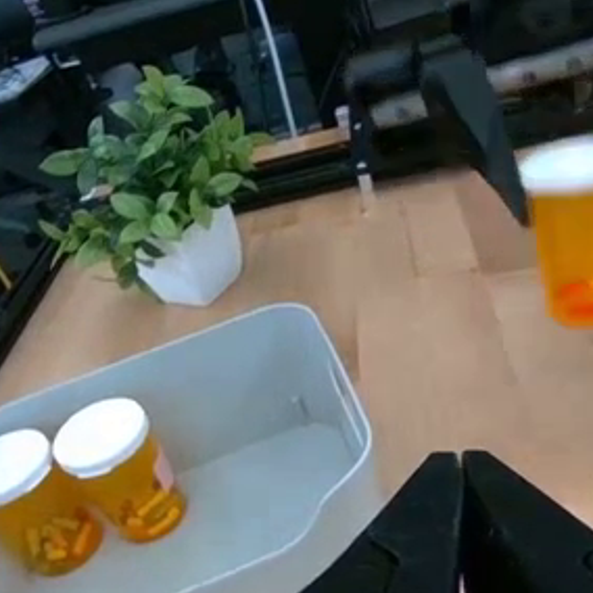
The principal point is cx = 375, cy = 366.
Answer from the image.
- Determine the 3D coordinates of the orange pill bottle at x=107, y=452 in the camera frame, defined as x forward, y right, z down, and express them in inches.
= (12.6, -5.0, 1.6)
